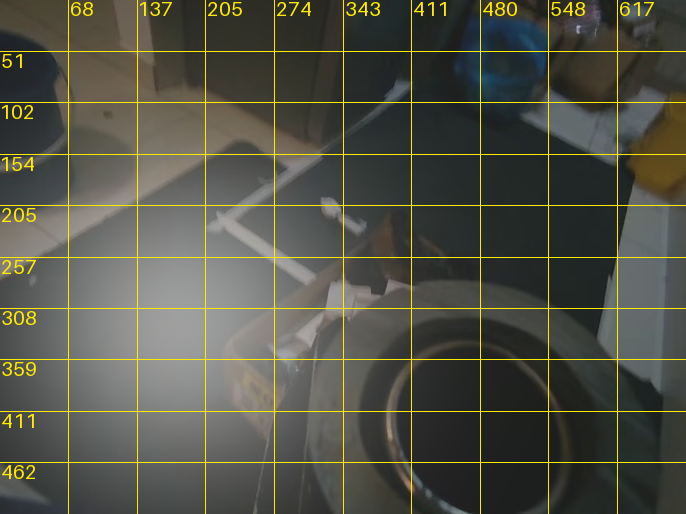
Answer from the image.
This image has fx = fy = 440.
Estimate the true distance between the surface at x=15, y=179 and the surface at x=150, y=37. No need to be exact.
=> 502mm
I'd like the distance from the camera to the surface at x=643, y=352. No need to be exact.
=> 930mm
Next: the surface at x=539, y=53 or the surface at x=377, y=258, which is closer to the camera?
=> the surface at x=377, y=258
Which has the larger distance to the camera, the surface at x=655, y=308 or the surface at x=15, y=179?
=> the surface at x=655, y=308
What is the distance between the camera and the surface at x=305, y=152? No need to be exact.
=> 1137mm
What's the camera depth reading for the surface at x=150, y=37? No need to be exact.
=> 1061mm
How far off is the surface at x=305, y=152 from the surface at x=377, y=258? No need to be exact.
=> 524mm
